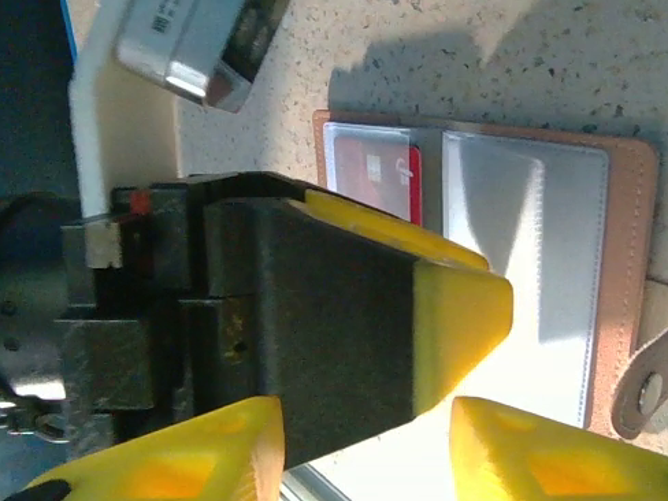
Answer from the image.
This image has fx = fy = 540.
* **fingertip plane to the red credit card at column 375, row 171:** 14 cm
